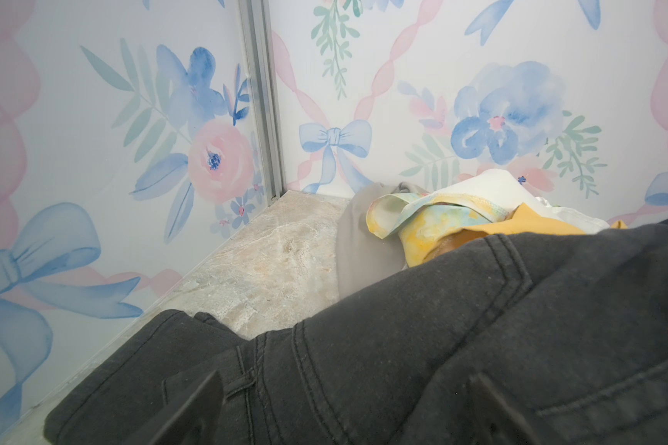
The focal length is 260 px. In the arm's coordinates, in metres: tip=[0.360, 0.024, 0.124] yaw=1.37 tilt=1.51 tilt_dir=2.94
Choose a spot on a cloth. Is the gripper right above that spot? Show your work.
Cloth: at (396, 361)
Where the gripper would land: (342, 442)
Gap right in the picture ~ 0.025 m
Gap up in the picture ~ 0.021 m
Picture right, in the arm's axes = (cos(yaw), sin(yaw)) = (cos(1.37), sin(1.37)) = (0.199, 0.980)
Picture up, in the arm's axes = (-sin(yaw), cos(yaw)) = (-0.980, 0.199)
Move = gap right * picture right + gap up * picture up = 0.025 * (0.199, 0.980) + 0.021 * (-0.980, 0.199) = (-0.016, 0.029) m
New position = tip + move = (0.360, 0.024) + (-0.016, 0.029) = (0.344, 0.053) m
Length of the move = sqrt((-0.016)**2 + 0.029**2) = 0.033 m
Lined up (within 0.02 m)? 0.033 >= 0.02, so no
